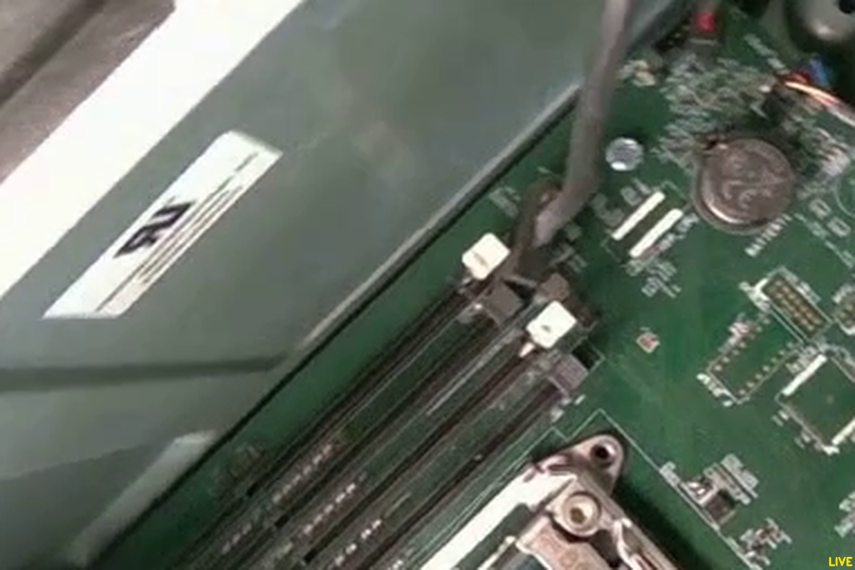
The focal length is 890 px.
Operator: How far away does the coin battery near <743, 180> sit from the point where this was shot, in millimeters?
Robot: 200 millimetres
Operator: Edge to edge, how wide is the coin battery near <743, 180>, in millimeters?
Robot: 22 millimetres
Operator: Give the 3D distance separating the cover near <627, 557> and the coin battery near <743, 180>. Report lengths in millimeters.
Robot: 88 millimetres
